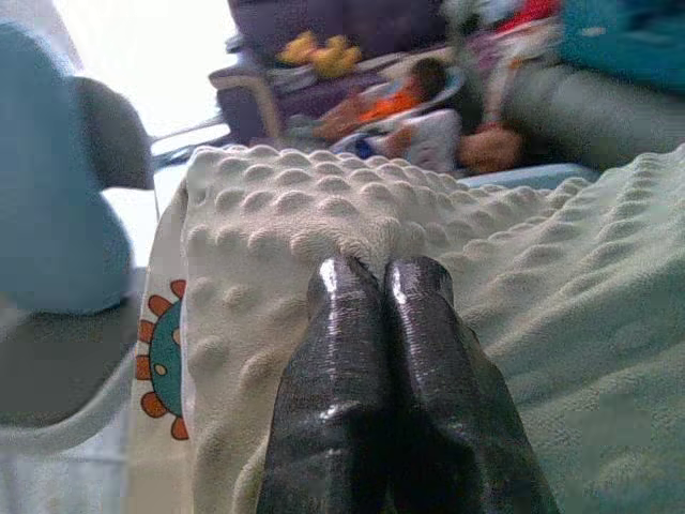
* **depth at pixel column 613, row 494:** 7.7 cm
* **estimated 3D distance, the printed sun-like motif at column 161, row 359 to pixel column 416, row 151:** 103.1 cm
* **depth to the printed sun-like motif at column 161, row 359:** 16.3 cm
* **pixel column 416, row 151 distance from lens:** 111.3 cm
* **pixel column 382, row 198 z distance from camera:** 14.0 cm
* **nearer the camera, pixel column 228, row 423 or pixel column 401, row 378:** Pixel column 401, row 378
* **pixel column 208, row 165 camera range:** 17.1 cm
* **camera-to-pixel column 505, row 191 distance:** 19.1 cm
